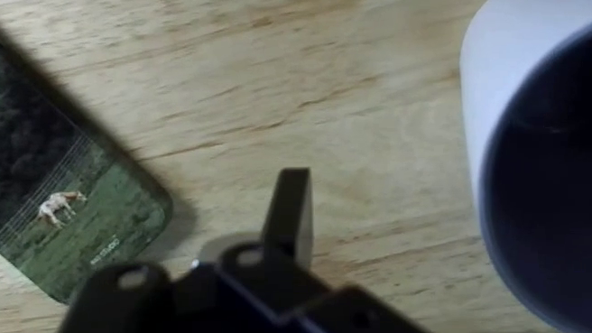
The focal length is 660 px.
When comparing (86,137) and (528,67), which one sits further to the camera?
(86,137)

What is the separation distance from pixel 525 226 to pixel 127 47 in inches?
6.94

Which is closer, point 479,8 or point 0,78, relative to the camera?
point 479,8

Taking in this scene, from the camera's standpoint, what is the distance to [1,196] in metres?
0.30

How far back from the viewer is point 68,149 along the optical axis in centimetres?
28.9

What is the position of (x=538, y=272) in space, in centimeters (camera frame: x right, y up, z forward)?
(6.1, -2.7, 16.3)

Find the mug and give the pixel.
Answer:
(522, 35)

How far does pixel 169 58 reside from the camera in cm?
27.7

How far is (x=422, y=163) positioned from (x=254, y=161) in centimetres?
7.2

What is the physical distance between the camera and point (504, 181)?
211 mm

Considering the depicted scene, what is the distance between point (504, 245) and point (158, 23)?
175 mm

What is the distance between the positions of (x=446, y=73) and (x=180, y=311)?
0.18 m

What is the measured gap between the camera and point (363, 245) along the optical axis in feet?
0.97

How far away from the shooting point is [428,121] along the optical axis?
0.885 feet

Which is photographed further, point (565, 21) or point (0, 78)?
point (0, 78)

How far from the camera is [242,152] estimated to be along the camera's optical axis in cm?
28.8

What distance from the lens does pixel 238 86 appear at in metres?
0.28

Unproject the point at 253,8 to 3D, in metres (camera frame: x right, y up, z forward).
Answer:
(-0.017, 0.063, 0.264)
